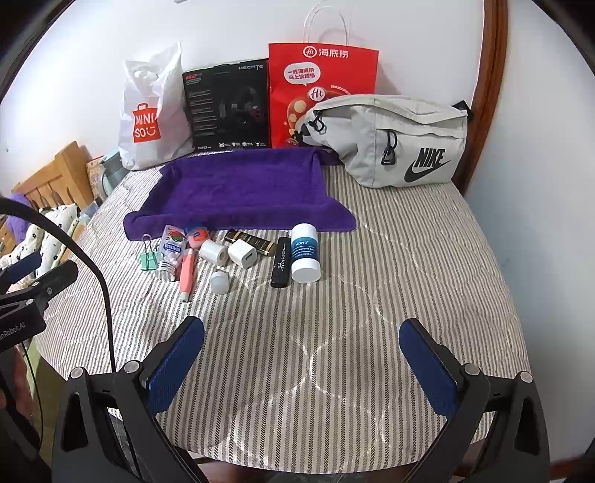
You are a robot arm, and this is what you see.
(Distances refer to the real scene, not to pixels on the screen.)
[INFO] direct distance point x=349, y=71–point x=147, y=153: 53 cm.
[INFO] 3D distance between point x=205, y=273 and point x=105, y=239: 28 cm.
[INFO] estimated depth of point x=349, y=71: 36 cm.
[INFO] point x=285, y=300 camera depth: 28 cm.
